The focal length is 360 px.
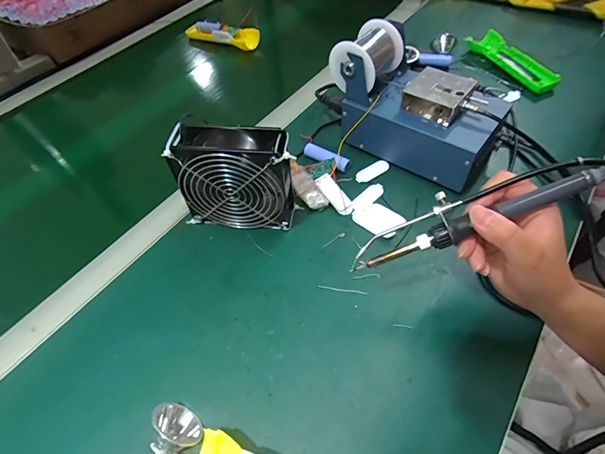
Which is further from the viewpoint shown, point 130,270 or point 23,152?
point 23,152

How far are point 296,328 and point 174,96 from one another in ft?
4.209

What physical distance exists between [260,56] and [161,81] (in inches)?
30.64

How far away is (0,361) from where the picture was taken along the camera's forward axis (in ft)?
1.186

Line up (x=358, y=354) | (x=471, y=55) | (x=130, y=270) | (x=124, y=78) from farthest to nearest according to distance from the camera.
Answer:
(x=124, y=78)
(x=471, y=55)
(x=130, y=270)
(x=358, y=354)

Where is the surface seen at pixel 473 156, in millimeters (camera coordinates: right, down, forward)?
(188, -77, 399)

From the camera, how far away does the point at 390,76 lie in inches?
19.41

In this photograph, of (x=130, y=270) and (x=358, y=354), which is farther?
(x=130, y=270)

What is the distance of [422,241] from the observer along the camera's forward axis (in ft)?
0.954

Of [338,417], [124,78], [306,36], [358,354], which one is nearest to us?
[338,417]

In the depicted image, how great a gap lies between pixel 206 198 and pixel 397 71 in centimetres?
30.9

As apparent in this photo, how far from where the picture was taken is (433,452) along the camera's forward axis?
0.294 m

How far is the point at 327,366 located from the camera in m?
0.338

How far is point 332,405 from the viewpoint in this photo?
1.045 feet

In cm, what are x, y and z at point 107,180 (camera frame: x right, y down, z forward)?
(-49.1, -11.7, 91.6)

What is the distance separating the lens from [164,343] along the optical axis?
0.370 metres

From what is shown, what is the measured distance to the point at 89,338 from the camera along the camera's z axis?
1.232 ft

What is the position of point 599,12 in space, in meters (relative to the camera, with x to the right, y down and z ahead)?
(0.543, -0.391, 0.664)

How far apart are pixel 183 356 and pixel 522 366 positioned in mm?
320

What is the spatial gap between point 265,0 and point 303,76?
22.9 cm

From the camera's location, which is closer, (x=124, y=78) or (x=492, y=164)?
(x=492, y=164)

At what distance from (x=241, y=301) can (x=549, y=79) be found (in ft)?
1.838

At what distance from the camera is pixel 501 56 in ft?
1.980
